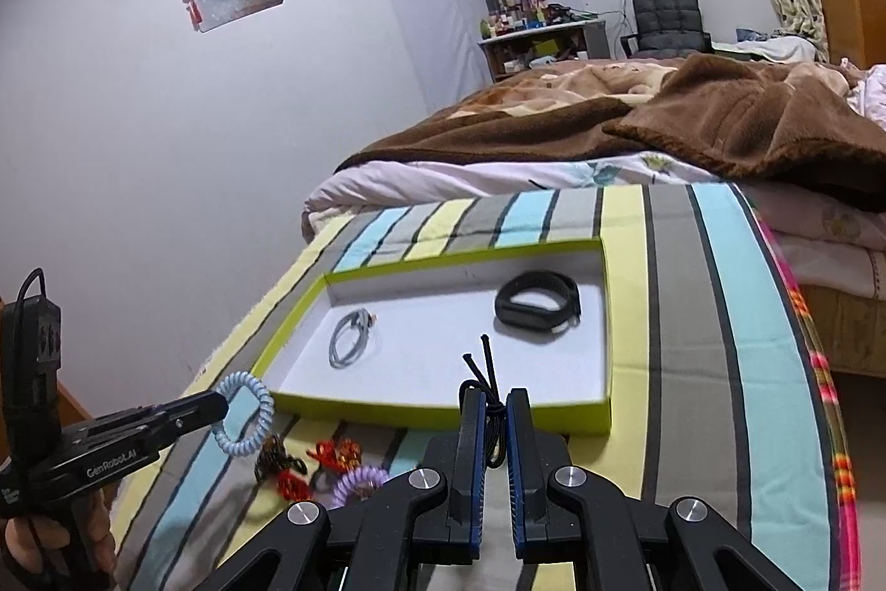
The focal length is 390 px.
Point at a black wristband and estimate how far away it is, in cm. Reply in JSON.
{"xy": [527, 316], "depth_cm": 26.8}
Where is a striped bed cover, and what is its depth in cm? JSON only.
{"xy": [724, 411], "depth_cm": 18.6}
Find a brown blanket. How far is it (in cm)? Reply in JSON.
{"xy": [735, 119], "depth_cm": 47.8}
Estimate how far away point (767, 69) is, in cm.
63.1
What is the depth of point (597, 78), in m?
1.033
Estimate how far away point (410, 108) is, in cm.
177.4
